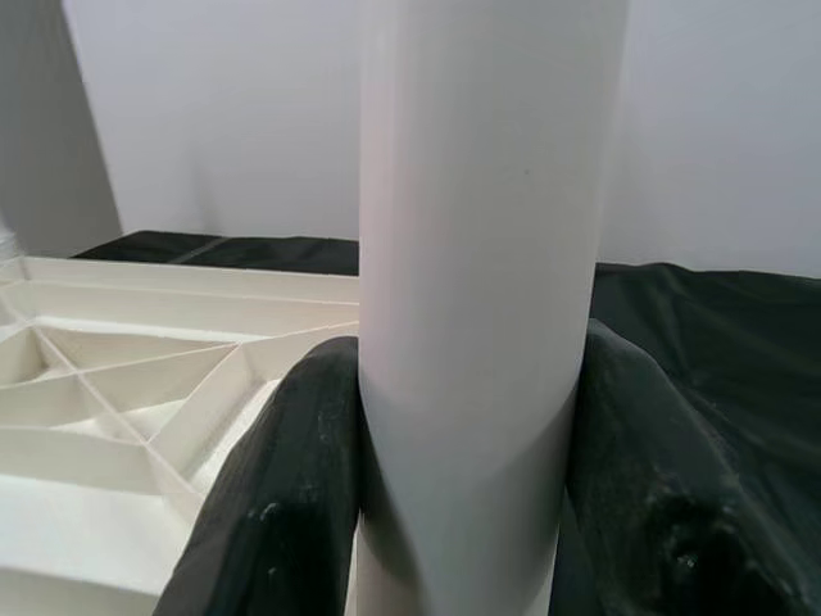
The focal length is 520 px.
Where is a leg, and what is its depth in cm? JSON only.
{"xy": [481, 258], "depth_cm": 6.2}
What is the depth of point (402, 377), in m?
0.067
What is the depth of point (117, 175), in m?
0.802
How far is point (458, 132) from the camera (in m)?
0.060
